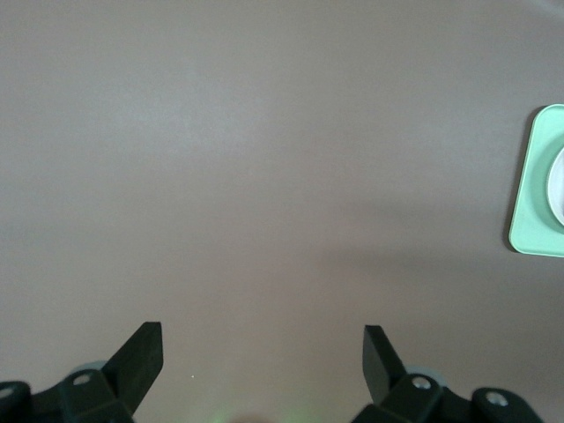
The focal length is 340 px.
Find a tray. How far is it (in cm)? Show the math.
Location: (535, 233)
Opposite edges: (536, 116), (536, 254)
Span in the image = 254 - 116 = 138 px
Actual span ≈ 24.7 cm
Depth = focal length · actual span / span in the image = 340 · 24.7 / 138 = 60.9 cm
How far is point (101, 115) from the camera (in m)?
0.621
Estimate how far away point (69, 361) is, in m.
0.701
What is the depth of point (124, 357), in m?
0.119
